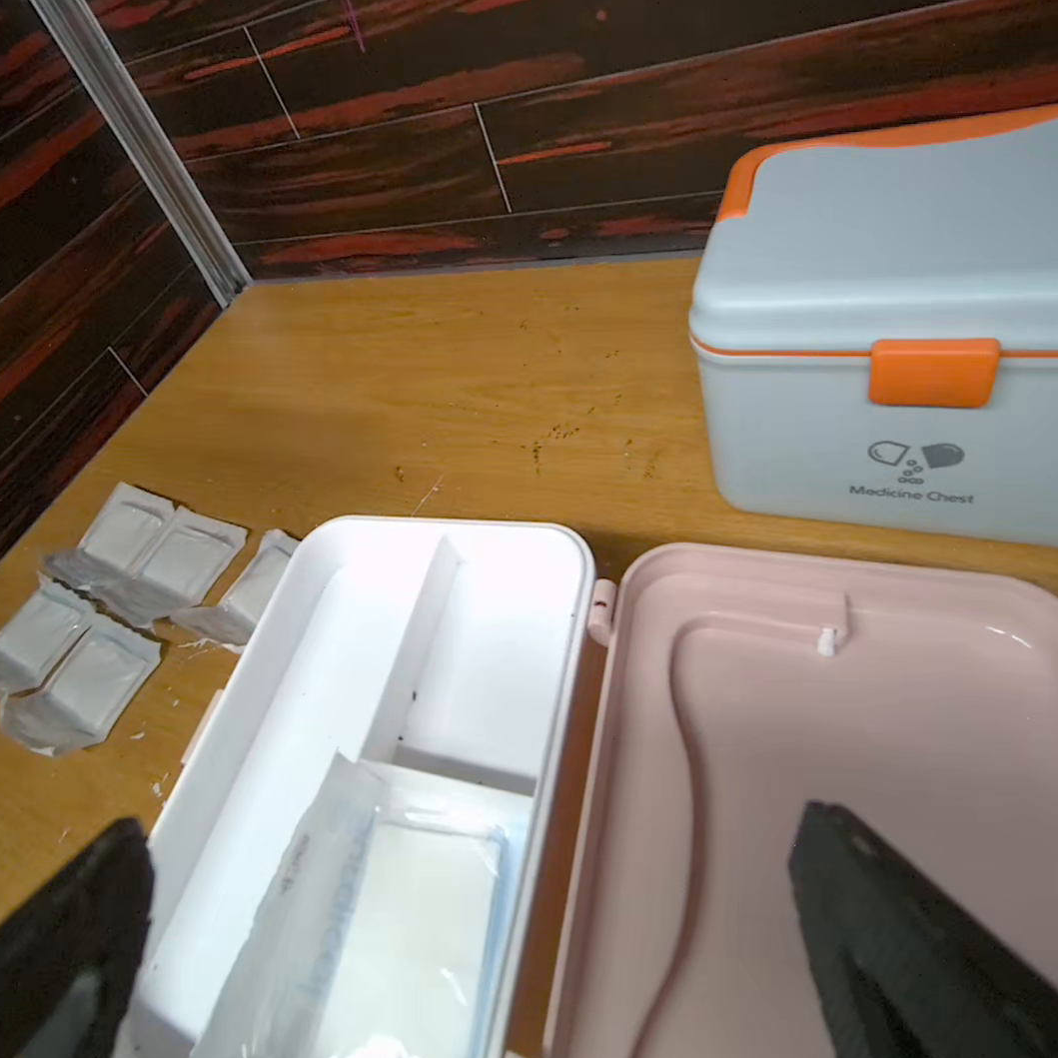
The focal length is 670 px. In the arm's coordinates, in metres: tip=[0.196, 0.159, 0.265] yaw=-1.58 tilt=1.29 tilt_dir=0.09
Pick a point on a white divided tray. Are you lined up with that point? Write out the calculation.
White divided tray: at (415, 647)
Where the gripper would land if lowered straight down: (637, 1044)
Offset right in the picture ≈ -0.073 m
Offset up in the picture ≈ 0.129 m
Picture right, in the arm's axes = (cos(yaw), sin(yaw)) = (cos(-1.58), sin(-1.58)) = (-0.009, -1.000)
Picture up, in the arm's axes = (-sin(yaw), cos(yaw)) = (1.000, -0.009)
Move = offset right * picture right + offset up * picture up = -0.073 * (-0.009, -1.000) + 0.129 * (1.000, -0.009) = (0.130, 0.072) m
Goal = tip + move = (0.196, 0.159) + (0.130, 0.072) = (0.326, 0.231) m
Distance to move = sqrt(0.130^2 + 0.072^2) = 0.149 m
Lined up (within 0.02 m)? 0.149 >= 0.02, so no
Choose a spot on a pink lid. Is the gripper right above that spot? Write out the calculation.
Pink lid: at (954, 722)
Where the gripper would land if lowered straight down: (637, 1044)
Offset right in the picture ≈ 0.121 m
Offset up in the picture ≈ 0.078 m
Picture right, in the arm's axes = (cos(yaw), sin(yaw)) = (cos(-1.58), sin(-1.58)) = (-0.009, -1.000)
Picture up, in the arm's axes = (-sin(yaw), cos(yaw)) = (1.000, -0.009)
Move = offset right * picture right + offset up * picture up = 0.121 * (-0.009, -1.000) + 0.078 * (1.000, -0.009) = (0.077, -0.122) m
Goal = tip + move = (0.196, 0.159) + (0.077, -0.122) = (0.273, 0.037) m
Distance to move = sqrt(0.077^2 + (-0.122)^2) = 0.144 m
Lined up (within 0.02 m)? 0.144 >= 0.02, so no
